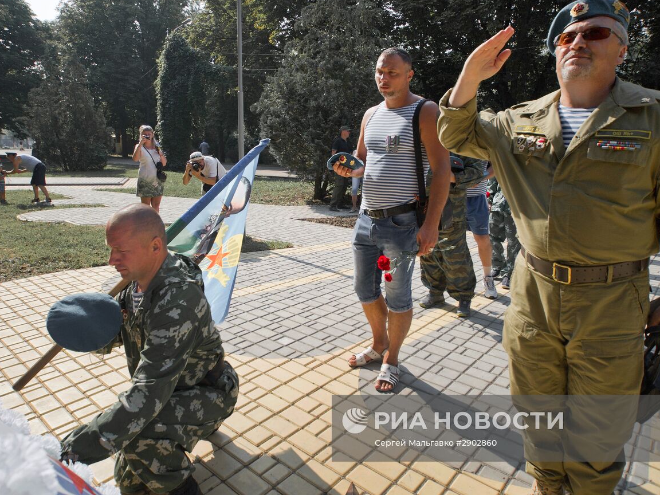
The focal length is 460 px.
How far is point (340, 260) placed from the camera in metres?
7.43

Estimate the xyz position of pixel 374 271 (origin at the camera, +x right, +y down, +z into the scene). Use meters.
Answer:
(0.34, 0.18, 3.47)

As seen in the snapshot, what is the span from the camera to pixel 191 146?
29.2 metres

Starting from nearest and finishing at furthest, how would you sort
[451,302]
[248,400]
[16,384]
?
[16,384] → [248,400] → [451,302]

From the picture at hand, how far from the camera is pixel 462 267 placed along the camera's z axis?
189 inches

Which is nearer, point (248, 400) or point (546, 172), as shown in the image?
point (546, 172)

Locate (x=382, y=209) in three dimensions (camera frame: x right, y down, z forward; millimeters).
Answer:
(370, -269, 3254)

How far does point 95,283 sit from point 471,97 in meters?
5.42

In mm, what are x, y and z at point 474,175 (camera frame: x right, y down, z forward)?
(1565, -785, 4979)

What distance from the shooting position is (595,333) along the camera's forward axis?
1.92 m

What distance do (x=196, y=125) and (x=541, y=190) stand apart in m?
29.5

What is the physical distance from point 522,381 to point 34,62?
46.7 metres

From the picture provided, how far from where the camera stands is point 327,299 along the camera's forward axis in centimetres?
546

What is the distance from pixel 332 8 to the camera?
520 inches

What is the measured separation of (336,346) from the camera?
4173 mm

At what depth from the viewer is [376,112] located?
3.39m

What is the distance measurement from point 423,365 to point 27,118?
30.3m

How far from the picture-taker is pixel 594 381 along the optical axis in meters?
1.95

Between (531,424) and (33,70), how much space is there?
153 feet

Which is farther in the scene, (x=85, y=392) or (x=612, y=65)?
(x=85, y=392)

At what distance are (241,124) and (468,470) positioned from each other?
729cm

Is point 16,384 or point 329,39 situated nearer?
point 16,384

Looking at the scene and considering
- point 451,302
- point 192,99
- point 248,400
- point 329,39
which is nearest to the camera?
point 248,400
